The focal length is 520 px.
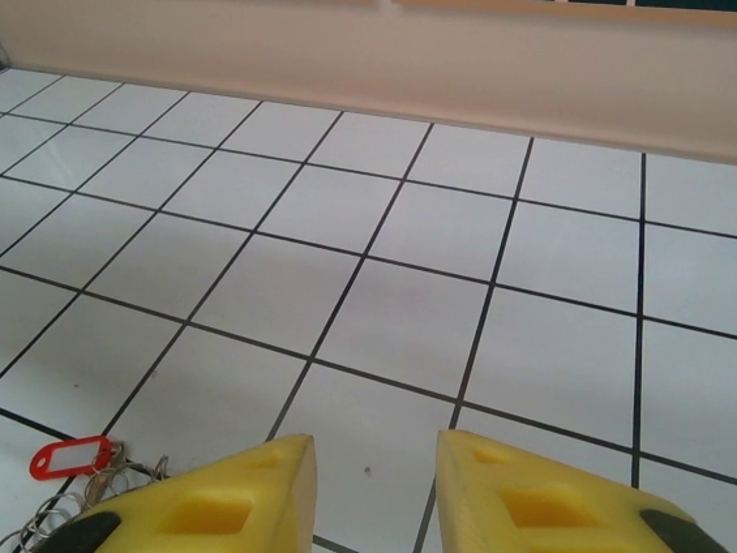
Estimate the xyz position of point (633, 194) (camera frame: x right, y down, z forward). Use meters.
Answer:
(0.223, -0.069, 0.431)

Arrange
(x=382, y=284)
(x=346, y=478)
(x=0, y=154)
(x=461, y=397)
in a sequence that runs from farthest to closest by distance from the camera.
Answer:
(x=0, y=154) > (x=382, y=284) > (x=461, y=397) > (x=346, y=478)

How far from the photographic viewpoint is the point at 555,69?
482mm

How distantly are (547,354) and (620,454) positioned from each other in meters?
0.072

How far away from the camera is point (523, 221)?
0.418m

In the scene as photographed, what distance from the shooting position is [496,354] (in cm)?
33.5

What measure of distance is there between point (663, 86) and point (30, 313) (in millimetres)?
562

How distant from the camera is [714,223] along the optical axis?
402mm

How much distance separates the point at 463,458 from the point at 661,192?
17.11 inches

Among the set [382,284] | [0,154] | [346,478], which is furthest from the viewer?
[0,154]

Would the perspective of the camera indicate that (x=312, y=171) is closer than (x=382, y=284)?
No

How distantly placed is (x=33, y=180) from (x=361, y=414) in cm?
42.4

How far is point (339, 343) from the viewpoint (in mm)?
349

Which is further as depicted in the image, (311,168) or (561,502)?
(311,168)

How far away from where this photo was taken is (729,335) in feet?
1.091

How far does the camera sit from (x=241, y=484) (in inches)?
2.82

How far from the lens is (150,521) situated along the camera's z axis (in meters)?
0.063

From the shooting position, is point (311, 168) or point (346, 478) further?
point (311, 168)

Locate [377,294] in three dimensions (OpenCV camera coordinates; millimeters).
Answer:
(7, 13, 377)

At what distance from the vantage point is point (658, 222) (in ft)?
1.336

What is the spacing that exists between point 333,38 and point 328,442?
42.3cm

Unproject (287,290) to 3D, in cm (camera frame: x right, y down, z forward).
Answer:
(-6.0, 1.0, 38.5)

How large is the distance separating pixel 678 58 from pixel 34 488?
22.58 inches
